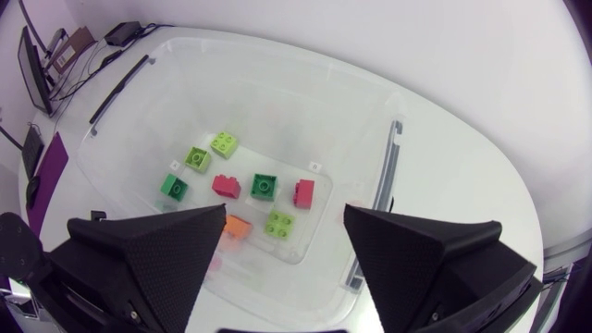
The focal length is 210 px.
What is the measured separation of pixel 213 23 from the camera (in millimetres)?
512

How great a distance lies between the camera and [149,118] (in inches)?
8.91

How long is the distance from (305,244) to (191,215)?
0.22 metres

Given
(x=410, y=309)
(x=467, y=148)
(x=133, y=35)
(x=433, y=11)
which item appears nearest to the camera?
(x=410, y=309)

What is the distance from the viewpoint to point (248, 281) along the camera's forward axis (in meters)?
0.24

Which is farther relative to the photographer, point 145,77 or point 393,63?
point 393,63

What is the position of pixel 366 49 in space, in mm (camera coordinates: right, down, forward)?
(168, -226, 384)

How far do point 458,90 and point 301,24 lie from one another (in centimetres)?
37.9

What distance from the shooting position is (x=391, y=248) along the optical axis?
0.06 meters

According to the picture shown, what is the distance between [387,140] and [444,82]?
34.6cm

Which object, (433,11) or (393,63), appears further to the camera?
(393,63)

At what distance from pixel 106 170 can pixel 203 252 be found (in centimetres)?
20.9

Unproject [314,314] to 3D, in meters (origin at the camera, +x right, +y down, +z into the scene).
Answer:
(0.015, 0.086, 0.090)

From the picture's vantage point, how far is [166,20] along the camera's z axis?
1.866ft

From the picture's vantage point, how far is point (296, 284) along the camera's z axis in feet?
0.79

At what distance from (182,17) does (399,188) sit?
0.77m

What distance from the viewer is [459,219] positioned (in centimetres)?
26.0

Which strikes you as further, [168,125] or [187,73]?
[168,125]

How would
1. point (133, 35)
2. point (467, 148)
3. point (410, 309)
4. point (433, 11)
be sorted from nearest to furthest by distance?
point (410, 309)
point (433, 11)
point (467, 148)
point (133, 35)

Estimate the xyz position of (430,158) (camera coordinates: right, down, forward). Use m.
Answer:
(0.256, 0.005, 0.315)

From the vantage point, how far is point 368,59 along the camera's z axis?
40.3 cm

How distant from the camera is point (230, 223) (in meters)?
0.25

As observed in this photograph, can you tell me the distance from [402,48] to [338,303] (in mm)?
433
